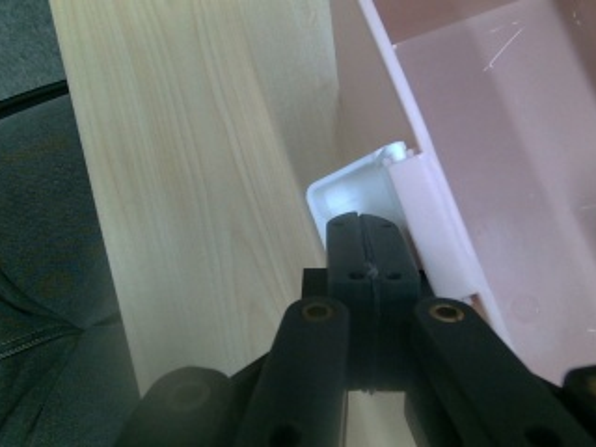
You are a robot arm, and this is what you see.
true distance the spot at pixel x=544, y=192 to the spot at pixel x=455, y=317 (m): 0.169
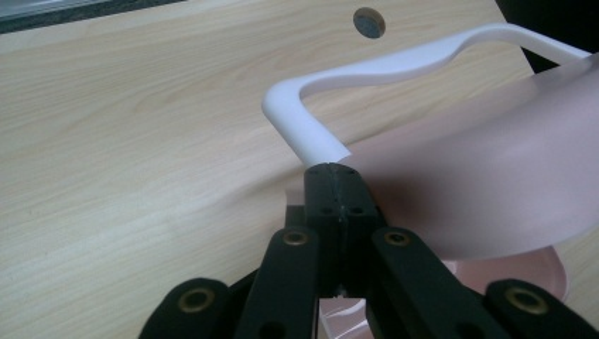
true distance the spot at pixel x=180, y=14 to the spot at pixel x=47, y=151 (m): 0.202
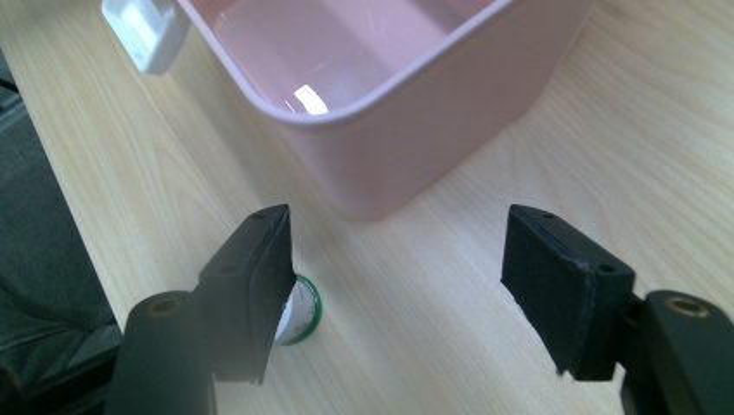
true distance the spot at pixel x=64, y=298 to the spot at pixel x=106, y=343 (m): 0.061
